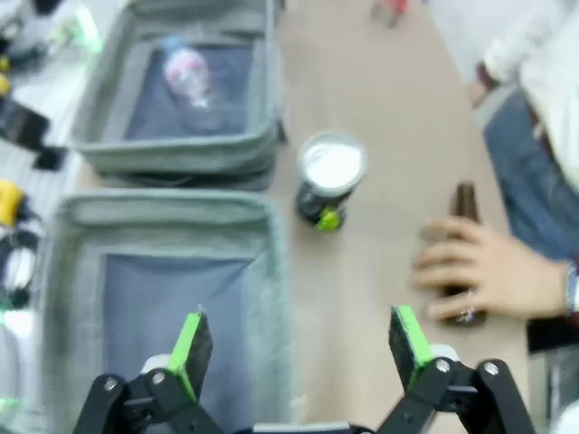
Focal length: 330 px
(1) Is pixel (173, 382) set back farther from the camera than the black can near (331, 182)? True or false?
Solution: false
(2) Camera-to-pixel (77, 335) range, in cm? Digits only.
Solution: 27.9
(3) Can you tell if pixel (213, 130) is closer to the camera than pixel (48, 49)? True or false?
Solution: true
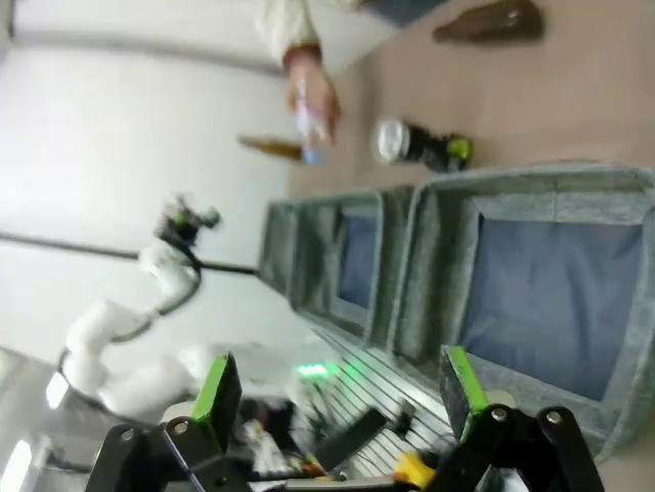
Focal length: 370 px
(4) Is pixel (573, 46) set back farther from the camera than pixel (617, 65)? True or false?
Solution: true
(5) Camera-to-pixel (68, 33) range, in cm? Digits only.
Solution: 114.4
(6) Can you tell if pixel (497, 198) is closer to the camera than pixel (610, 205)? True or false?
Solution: false
